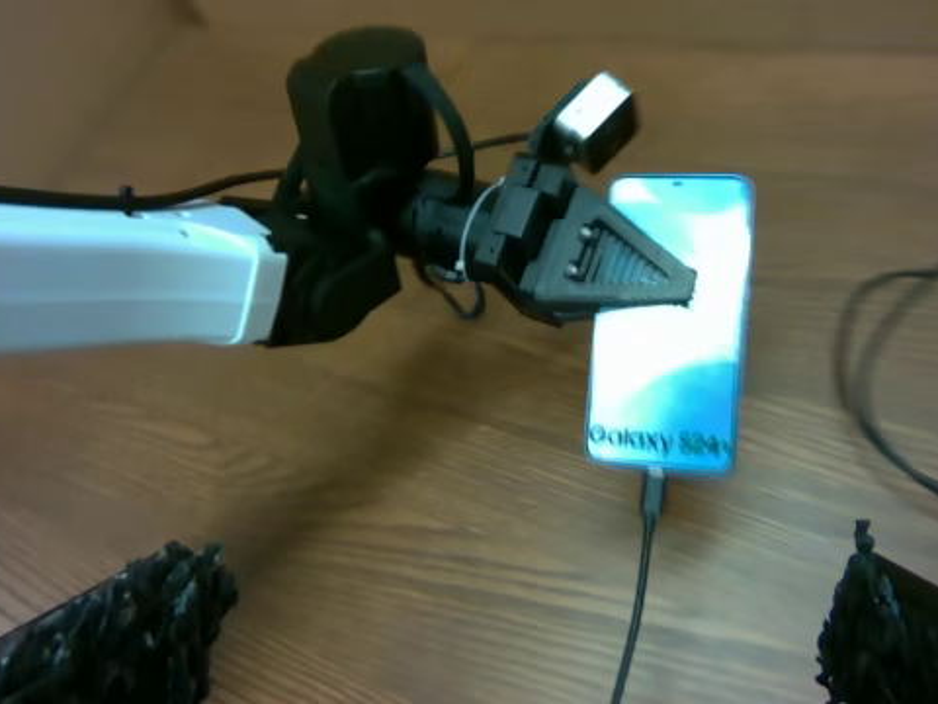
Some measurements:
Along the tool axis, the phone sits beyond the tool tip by 22.0 cm.
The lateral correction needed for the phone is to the right.
